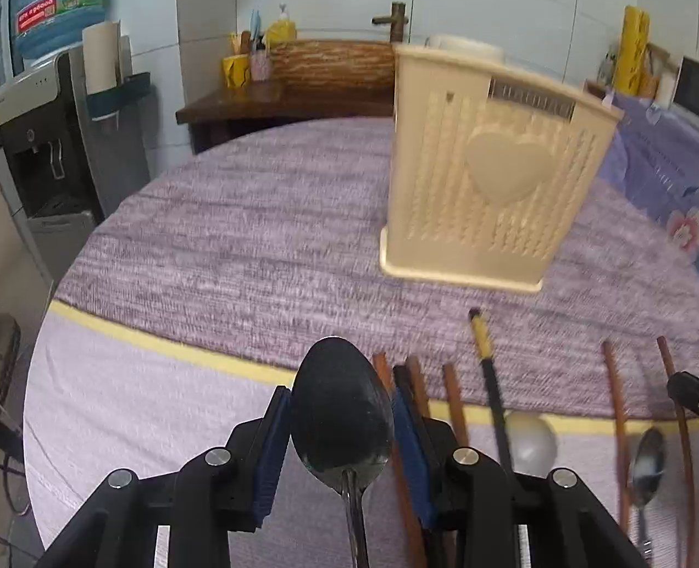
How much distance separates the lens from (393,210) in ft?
0.695

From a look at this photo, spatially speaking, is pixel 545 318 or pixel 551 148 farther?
pixel 545 318

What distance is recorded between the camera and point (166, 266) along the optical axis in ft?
0.781

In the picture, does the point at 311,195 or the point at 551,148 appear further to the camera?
the point at 311,195

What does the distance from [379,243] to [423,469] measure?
0.215 m

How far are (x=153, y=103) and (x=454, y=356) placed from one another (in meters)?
0.960

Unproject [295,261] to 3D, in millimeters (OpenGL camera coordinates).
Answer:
(-40, 17, -249)

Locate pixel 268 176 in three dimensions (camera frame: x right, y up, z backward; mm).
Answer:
(-90, 121, -357)

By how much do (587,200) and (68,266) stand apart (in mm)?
1213

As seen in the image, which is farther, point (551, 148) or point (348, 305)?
point (348, 305)

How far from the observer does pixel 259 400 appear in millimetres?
167

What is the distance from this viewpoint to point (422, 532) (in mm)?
117

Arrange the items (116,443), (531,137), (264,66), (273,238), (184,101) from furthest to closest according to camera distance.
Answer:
1. (264,66)
2. (184,101)
3. (273,238)
4. (531,137)
5. (116,443)

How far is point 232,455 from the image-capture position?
72mm

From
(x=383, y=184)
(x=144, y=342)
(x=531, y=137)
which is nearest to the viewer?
(x=531, y=137)

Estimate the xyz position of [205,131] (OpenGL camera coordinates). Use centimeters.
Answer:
(-39.0, 42.7, -80.3)

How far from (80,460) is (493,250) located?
0.294 meters

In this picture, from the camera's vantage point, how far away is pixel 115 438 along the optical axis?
0.453 ft

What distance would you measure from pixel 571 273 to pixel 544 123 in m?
0.167

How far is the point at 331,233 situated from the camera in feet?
0.913

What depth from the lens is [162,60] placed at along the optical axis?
2.070 ft

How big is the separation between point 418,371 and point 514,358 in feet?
0.224

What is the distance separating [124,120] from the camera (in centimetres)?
66.0
